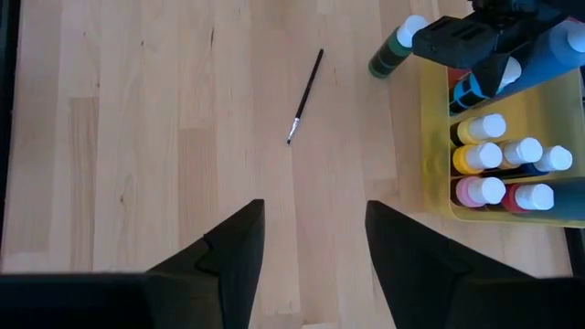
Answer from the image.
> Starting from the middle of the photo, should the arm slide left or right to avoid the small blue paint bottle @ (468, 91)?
left
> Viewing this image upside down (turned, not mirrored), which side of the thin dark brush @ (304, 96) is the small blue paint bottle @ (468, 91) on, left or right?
left
